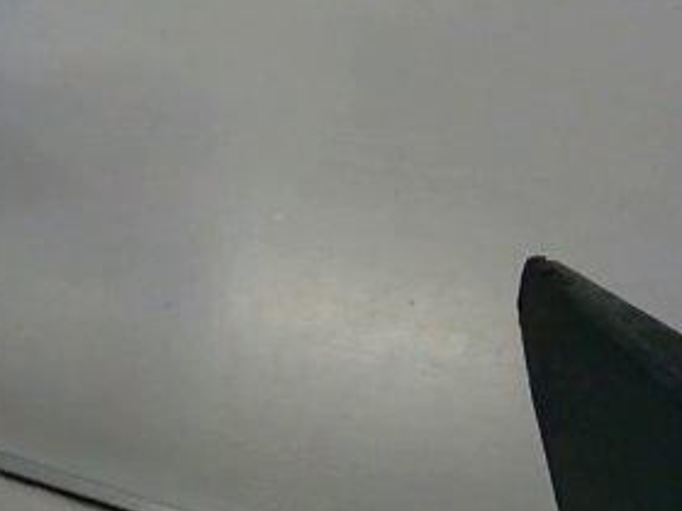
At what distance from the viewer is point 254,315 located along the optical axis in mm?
549

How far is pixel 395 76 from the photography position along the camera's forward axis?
0.55m

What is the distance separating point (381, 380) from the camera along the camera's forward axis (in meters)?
0.52

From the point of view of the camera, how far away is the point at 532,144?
0.52 meters

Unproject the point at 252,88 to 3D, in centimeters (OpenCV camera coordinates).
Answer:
(-5.5, -10.3, 58.1)

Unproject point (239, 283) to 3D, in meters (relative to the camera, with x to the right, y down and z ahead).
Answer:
(-0.059, 0.015, 0.556)

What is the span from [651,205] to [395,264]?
0.444 ft

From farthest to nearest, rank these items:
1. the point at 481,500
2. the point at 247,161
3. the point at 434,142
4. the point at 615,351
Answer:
the point at 247,161
the point at 434,142
the point at 481,500
the point at 615,351

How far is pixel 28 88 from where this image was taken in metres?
0.64

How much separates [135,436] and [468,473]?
0.19m

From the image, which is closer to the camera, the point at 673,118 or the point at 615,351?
the point at 615,351

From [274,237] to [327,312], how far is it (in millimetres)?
56

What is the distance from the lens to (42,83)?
0.63 metres

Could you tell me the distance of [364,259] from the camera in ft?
1.76

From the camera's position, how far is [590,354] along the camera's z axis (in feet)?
0.39

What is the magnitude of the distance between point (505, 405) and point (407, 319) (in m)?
0.07

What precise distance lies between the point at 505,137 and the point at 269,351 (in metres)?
0.18

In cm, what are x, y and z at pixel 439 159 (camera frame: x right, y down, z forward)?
(5.4, -5.4, 53.3)

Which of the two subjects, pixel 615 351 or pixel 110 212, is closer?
pixel 615 351

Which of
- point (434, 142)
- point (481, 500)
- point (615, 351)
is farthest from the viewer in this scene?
point (434, 142)

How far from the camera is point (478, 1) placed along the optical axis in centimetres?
54.7

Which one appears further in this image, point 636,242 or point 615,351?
point 636,242

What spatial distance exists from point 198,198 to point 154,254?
0.142 ft
